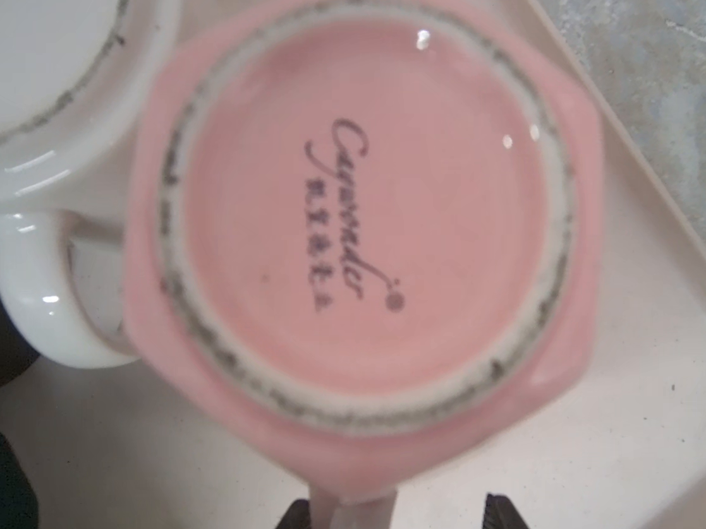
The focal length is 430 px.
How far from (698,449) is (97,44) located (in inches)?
8.32

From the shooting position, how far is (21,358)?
0.513ft

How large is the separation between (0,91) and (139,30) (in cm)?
2.7

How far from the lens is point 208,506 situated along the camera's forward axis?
0.154 metres

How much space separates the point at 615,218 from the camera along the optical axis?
154 mm

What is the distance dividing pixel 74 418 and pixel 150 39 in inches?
5.16

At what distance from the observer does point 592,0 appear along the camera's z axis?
0.557 ft

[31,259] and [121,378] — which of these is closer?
[31,259]

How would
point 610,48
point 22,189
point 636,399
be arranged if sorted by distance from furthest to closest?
point 610,48 > point 636,399 > point 22,189

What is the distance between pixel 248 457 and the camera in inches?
6.09

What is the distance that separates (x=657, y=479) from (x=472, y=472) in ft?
0.227

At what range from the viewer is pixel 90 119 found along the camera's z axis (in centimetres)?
8.8

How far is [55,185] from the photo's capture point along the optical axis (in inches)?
3.59

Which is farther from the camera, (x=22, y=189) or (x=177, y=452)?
(x=177, y=452)

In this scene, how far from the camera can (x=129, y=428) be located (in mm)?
159

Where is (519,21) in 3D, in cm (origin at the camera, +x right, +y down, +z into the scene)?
(6.6, -8.9, 16.4)

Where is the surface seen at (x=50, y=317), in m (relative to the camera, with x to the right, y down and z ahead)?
(-0.066, 0.011, 0.102)

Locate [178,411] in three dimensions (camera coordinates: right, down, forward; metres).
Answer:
(-0.061, 0.050, 0.159)

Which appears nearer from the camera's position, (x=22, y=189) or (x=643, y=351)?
(x=22, y=189)

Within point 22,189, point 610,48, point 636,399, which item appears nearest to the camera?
point 22,189

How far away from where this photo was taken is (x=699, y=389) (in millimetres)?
144

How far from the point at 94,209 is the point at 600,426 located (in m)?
0.169

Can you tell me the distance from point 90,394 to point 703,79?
26.4 cm
